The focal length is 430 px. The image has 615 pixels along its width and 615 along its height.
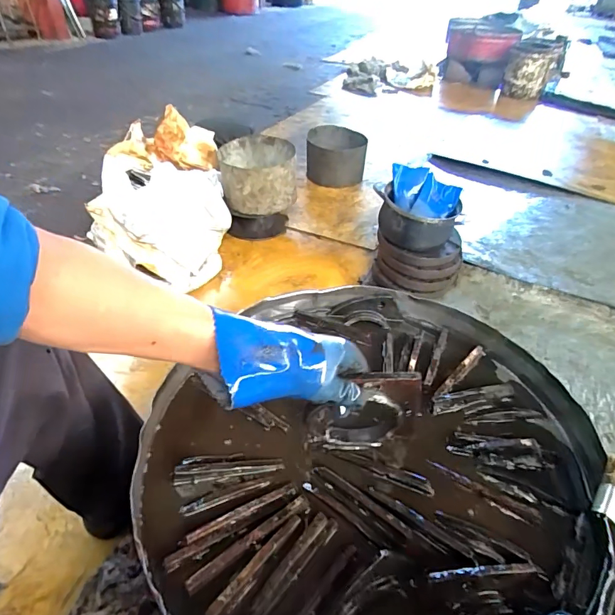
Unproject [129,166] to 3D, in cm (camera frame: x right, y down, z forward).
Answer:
(-61.6, -48.7, 150.2)

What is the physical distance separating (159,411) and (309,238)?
3.989 feet

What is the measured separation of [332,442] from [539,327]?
95.6 cm

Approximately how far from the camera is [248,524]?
0.505m

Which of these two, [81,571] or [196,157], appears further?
[196,157]

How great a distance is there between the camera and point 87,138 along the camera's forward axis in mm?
2333

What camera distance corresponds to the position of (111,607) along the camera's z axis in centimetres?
72.2

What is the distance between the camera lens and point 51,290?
1.133 feet

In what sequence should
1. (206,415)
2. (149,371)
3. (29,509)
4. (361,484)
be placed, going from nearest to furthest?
(361,484) → (206,415) → (29,509) → (149,371)

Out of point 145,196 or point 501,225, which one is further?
point 501,225

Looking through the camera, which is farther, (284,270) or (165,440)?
(284,270)

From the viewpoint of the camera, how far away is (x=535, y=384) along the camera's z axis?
0.653 metres

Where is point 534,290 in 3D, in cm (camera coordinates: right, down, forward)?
(71.4, -5.4, 136.7)

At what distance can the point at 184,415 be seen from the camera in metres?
0.624

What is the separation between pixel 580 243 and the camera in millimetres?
1663

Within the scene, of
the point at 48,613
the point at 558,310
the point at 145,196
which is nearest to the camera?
the point at 48,613

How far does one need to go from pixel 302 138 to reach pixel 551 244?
4.665 ft

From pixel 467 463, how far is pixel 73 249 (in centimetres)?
52.9

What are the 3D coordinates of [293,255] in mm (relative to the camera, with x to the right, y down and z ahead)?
(-51, -187, 1566)

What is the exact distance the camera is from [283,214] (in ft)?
6.041

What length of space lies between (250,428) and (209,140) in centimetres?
134.2

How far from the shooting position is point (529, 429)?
24.66 inches

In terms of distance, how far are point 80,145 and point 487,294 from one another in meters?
2.137
